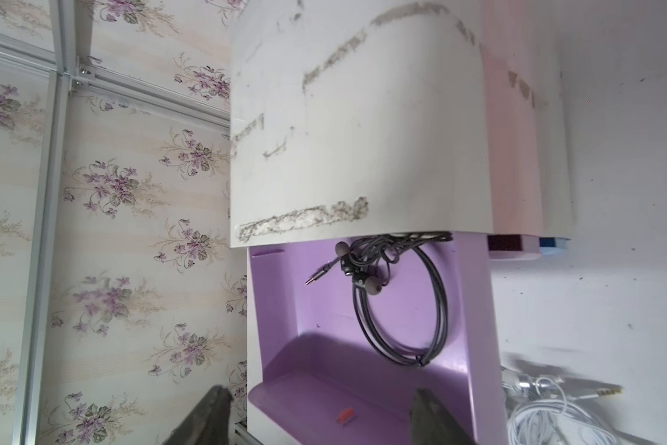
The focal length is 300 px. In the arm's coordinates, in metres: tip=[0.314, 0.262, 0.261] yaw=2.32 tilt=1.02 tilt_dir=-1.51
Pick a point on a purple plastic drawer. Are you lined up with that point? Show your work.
Purple plastic drawer: at (324, 372)
Spot straight below the gripper: (553, 320)
Error right in the picture ≈ -0.131 m
Error up in the picture ≈ -0.046 m
Picture right, in the arm's axes = (cos(yaw), sin(yaw)) = (cos(2.32), sin(2.32)) = (-0.681, 0.732)
Picture up, in the arm's axes = (-sin(yaw), cos(yaw)) = (-0.732, -0.681)
Move = error right · picture right + error up · picture up = -0.131 · (-0.681, 0.732) + (-0.046) · (-0.732, -0.681) = (0.123, -0.065) m
Goal = tip + move = (0.314, 0.262) + (0.123, -0.065) = (0.437, 0.197) m
Length of the move = √(0.123² + (-0.065)²) = 0.139 m
Lined up (within 0.02 m)? 0.139 ≥ 0.02, so no
